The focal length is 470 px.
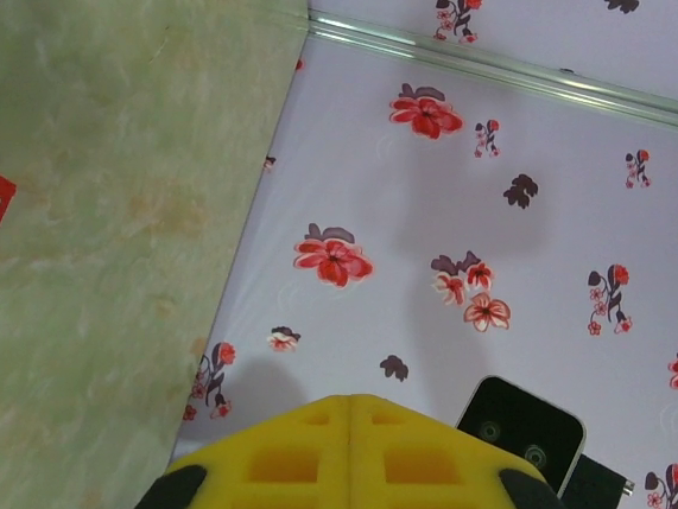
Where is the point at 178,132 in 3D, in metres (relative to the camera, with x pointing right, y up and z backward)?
(-0.128, 0.098, -0.372)

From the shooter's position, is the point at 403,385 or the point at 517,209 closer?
the point at 403,385

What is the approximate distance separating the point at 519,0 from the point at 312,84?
32.2 cm

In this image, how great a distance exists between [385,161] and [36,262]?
55.5 centimetres

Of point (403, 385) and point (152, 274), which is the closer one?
point (152, 274)

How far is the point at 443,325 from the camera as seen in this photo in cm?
68.8

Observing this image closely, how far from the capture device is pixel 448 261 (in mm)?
704

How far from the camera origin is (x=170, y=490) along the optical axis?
5.9 centimetres

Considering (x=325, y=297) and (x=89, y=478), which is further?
(x=325, y=297)

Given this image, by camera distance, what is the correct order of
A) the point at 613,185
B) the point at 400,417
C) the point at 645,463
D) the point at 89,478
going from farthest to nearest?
the point at 613,185 → the point at 645,463 → the point at 89,478 → the point at 400,417

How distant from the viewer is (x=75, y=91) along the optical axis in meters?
0.24

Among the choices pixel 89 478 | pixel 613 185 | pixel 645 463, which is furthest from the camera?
pixel 613 185

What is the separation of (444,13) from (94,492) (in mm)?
716

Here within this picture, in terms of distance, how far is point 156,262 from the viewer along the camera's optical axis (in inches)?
15.69

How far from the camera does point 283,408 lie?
2.176 feet

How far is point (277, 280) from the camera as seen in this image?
2.273ft

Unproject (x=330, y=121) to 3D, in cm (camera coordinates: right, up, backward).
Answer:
(-1.3, 21.1, -73.6)

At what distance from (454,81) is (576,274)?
36.1 cm

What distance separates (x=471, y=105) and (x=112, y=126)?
605 mm

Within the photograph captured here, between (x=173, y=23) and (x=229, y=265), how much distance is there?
369mm

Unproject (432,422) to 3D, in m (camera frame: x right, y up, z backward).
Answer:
(0.016, -0.028, -0.077)

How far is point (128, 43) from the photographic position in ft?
0.90

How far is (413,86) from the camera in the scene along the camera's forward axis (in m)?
0.75
